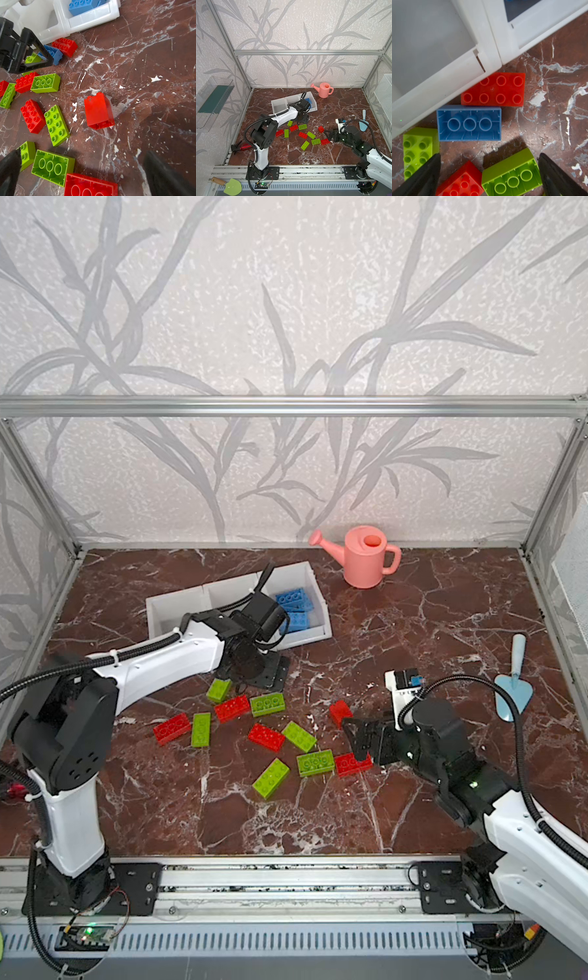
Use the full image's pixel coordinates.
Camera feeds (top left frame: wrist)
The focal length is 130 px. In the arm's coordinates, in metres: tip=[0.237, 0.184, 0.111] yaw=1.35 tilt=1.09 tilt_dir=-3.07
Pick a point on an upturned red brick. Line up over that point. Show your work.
Upturned red brick: at (90, 185)
Going straight down, the gripper lands at: (117, 160)
Gap right in the picture ~ -0.033 m
Gap up in the picture ~ -0.024 m
Picture right, in the arm's axes = (cos(yaw), sin(yaw)) = (cos(1.35), sin(1.35)) = (0.219, 0.976)
Picture up, in the arm's axes = (-sin(yaw), cos(yaw)) = (-0.976, 0.219)
Move = gap right * picture right + gap up * picture up = -0.033 * (0.219, 0.976) + (-0.024) * (-0.976, 0.219) = (0.016, -0.037) m
New position = tip + move = (0.237, 0.184) + (0.016, -0.037) = (0.253, 0.147) m
Length of the move = sqrt(0.016**2 + (-0.037)**2) = 0.040 m
Lined up already (within 0.02 m)? 0.040 >= 0.02, so no
